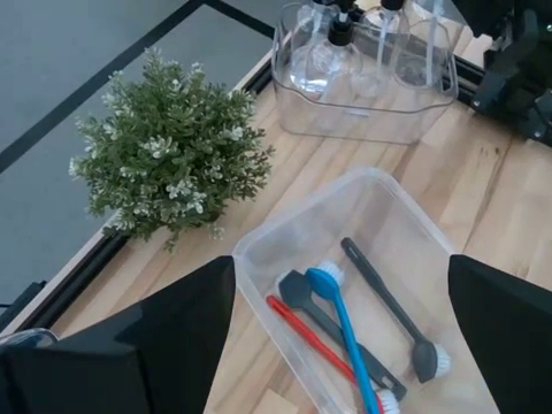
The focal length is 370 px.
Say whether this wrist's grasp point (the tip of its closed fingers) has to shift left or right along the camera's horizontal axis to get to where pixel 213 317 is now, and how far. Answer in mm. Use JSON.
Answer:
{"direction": "left", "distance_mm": 35}

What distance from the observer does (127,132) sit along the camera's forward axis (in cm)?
32.2

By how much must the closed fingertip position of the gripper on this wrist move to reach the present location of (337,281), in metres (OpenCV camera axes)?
(0.054, 0.069, 0.336)

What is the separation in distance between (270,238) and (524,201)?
0.423 m

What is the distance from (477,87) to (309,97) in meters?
0.312

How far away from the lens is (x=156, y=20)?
6.175 ft

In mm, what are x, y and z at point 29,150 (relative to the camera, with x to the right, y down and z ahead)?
(-971, -225, 1561)

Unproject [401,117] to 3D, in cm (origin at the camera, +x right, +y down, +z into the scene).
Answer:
(17.9, -12.7, 51.5)

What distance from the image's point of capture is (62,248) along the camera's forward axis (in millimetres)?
1385

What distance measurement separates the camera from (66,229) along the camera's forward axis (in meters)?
1.415

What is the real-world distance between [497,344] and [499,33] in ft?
1.354

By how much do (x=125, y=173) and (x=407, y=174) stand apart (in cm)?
39.7

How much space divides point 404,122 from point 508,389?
0.494 meters

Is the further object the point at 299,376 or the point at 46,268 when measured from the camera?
the point at 46,268

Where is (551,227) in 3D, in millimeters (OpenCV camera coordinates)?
(409, 30, 514)

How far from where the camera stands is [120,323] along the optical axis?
0.224 ft

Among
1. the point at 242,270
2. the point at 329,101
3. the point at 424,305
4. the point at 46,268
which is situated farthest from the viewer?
the point at 46,268

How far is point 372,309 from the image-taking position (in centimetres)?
46.4

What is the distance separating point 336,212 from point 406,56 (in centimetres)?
24.6

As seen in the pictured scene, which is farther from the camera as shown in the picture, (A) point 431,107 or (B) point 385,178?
(A) point 431,107

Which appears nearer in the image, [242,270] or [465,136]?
[242,270]

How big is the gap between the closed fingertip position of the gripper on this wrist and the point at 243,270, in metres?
0.233

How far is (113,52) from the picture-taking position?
178.9 centimetres

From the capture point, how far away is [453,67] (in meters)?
0.481

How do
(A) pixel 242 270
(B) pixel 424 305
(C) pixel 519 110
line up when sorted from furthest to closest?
(C) pixel 519 110 → (B) pixel 424 305 → (A) pixel 242 270

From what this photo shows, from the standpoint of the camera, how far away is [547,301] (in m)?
0.071

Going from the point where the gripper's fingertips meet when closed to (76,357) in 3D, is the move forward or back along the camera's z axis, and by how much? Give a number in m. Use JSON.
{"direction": "back", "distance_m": 0.062}
